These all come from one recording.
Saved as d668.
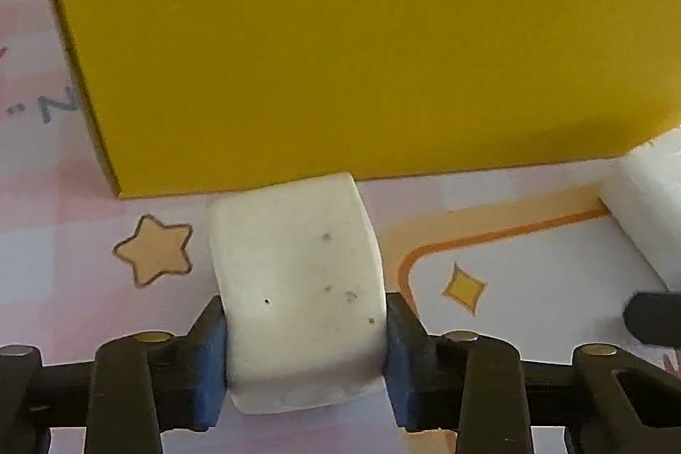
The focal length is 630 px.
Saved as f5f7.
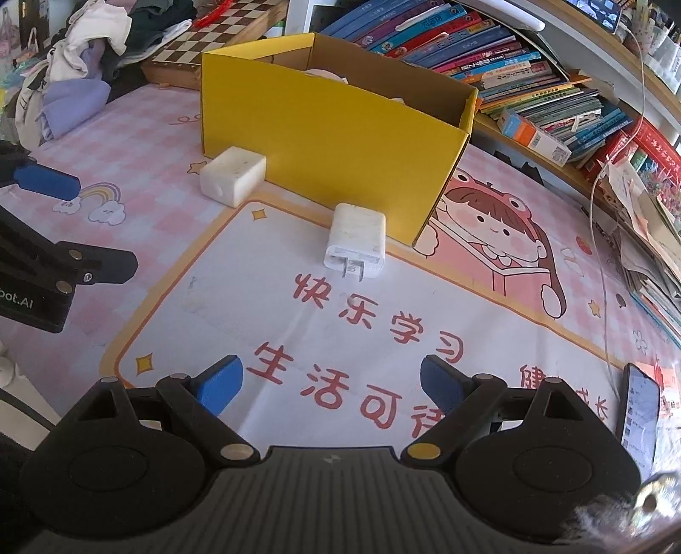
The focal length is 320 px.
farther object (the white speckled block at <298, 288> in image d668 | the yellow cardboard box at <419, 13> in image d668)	the yellow cardboard box
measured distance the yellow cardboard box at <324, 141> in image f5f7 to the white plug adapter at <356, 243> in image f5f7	3 in
